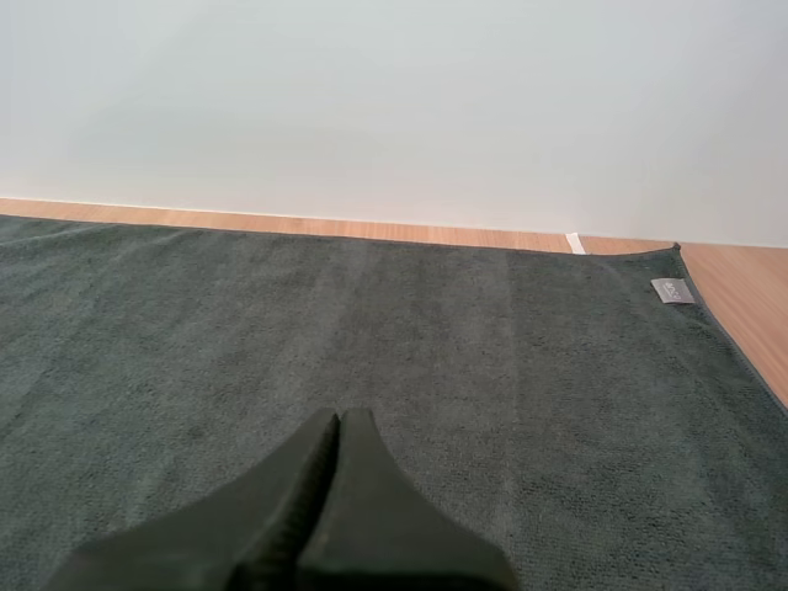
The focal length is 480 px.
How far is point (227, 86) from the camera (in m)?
0.410
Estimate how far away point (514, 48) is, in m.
0.379
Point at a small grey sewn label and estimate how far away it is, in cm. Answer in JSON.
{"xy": [671, 289], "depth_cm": 39.9}
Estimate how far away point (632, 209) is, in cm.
45.7
